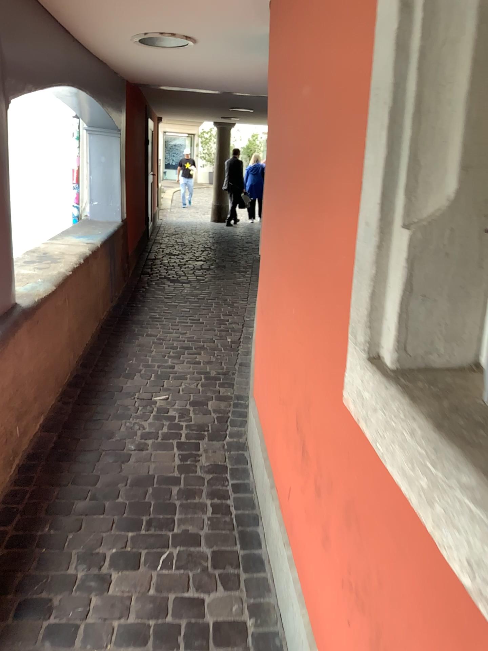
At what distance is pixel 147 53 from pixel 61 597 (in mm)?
3311

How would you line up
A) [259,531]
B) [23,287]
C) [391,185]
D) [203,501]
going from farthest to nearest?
1. [23,287]
2. [203,501]
3. [259,531]
4. [391,185]

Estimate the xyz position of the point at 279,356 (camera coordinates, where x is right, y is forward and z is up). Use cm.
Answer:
(12, 185, -13)

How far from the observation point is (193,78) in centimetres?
469

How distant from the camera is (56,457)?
232 cm

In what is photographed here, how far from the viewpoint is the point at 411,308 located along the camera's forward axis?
0.96 metres

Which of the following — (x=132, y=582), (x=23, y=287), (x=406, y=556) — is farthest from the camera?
(x=23, y=287)

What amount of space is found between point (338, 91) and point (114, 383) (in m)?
2.29

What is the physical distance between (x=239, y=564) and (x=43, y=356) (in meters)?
1.33

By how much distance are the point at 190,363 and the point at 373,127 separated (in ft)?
8.68

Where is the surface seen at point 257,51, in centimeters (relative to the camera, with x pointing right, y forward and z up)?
(9, 355, 175)

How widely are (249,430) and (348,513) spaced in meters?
1.51

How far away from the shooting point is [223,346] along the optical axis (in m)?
3.86

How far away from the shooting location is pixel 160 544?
1855 millimetres

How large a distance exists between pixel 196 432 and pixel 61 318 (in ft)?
3.18

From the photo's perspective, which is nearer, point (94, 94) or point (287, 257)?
point (287, 257)

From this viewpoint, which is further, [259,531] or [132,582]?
[259,531]

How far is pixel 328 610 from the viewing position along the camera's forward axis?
1164 mm

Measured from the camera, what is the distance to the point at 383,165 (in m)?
0.98

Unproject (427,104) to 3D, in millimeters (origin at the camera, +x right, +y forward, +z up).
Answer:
(313, 921, 364)

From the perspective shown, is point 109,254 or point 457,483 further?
point 109,254

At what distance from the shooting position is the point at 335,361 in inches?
48.6

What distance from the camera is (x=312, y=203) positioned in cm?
149
